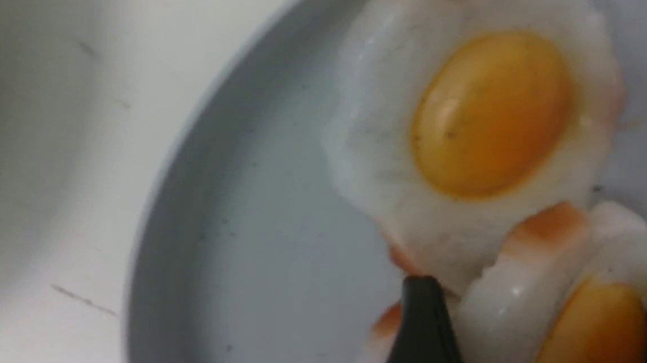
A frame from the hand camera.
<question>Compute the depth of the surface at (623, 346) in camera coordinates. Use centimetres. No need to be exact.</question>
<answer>It's about 11 centimetres away.</answer>
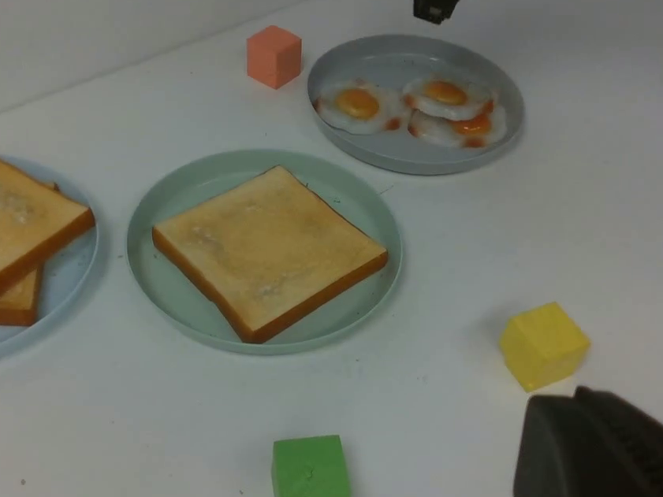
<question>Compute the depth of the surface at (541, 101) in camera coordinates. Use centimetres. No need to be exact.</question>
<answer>It's about 67 centimetres away.</answer>
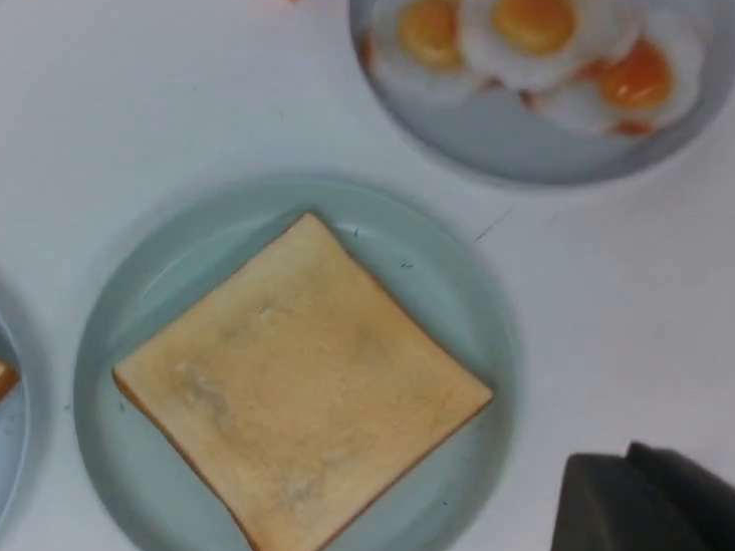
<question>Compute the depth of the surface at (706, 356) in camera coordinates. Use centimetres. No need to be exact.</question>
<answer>It's about 42 centimetres away.</answer>
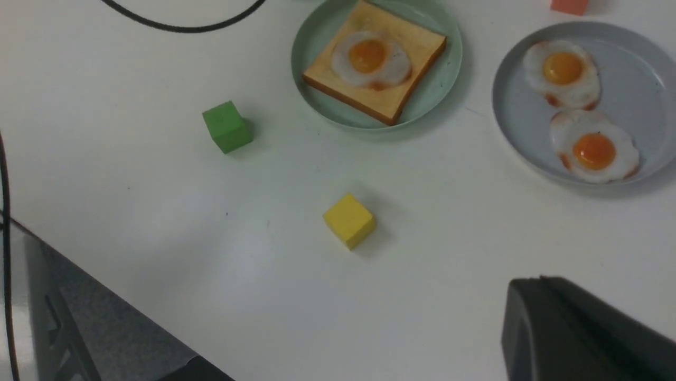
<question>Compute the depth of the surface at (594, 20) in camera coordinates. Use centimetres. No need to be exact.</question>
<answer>It's about 53 centimetres away.</answer>
